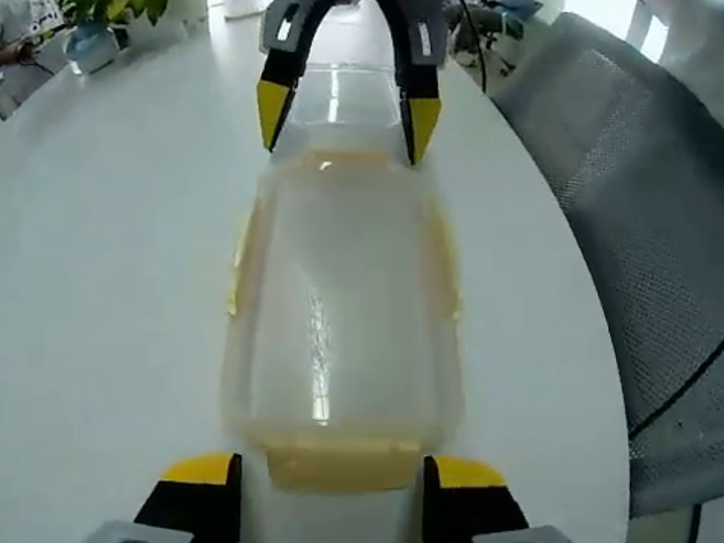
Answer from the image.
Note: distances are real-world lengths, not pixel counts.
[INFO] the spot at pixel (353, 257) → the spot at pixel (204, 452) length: 5.1 inches
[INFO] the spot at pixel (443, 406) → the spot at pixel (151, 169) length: 10.9 inches
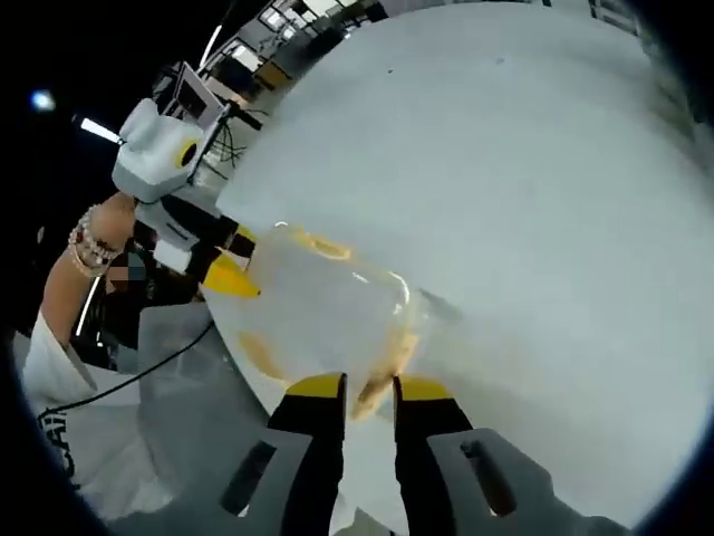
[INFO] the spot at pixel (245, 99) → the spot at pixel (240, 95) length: 7.0 inches
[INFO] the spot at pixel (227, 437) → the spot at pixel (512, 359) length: 13.4 inches
